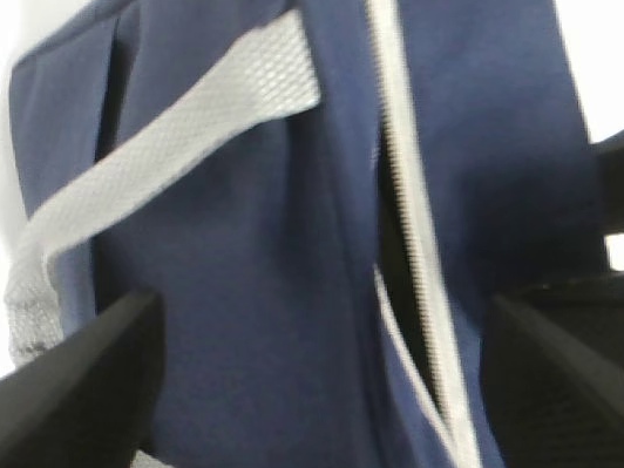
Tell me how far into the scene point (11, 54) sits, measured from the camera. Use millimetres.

269 mm

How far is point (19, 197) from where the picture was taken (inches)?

10.4 in

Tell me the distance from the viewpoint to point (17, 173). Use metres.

0.239 m

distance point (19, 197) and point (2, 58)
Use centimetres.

6.6 cm

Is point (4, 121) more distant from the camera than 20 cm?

yes

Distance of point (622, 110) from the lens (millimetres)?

486 mm

